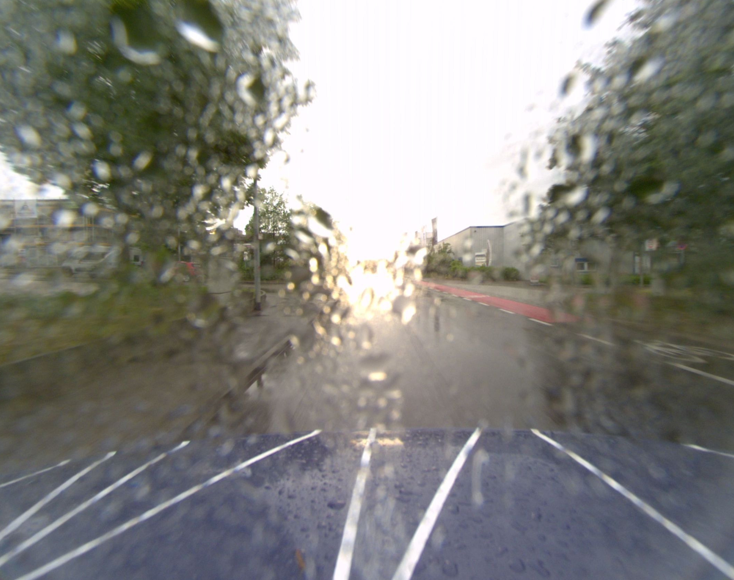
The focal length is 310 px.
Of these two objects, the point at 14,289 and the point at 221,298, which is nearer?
the point at 221,298

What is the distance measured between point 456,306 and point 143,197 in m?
11.2

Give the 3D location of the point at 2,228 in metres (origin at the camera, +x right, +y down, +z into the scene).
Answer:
(-41.13, -6.98, 36.10)

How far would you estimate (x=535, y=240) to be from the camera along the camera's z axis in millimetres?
24714

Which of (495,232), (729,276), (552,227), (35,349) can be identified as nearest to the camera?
(35,349)

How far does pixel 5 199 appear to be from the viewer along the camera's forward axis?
36.0 meters

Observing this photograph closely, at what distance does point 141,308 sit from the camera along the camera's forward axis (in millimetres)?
6750

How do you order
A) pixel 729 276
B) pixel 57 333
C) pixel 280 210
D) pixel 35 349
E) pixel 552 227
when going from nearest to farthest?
pixel 35 349 → pixel 57 333 → pixel 729 276 → pixel 552 227 → pixel 280 210

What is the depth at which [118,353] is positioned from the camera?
15.7 feet

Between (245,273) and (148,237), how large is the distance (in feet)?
55.1

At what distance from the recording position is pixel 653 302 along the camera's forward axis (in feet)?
30.1

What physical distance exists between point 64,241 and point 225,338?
43.6 metres

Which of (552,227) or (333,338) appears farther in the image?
(552,227)

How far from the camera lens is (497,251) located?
34.8 metres

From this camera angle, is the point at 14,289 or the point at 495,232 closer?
the point at 14,289

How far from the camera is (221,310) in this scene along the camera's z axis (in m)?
8.57

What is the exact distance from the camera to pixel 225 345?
6.49 meters

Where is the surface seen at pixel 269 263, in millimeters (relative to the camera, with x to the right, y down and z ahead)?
(-9974, -2779, 32299)

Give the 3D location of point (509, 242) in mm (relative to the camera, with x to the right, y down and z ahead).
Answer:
(15400, -5106, 33072)

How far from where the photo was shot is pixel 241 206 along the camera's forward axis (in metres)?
14.6

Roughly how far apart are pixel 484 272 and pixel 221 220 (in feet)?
76.3

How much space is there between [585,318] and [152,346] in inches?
402

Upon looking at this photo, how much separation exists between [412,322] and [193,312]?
558cm
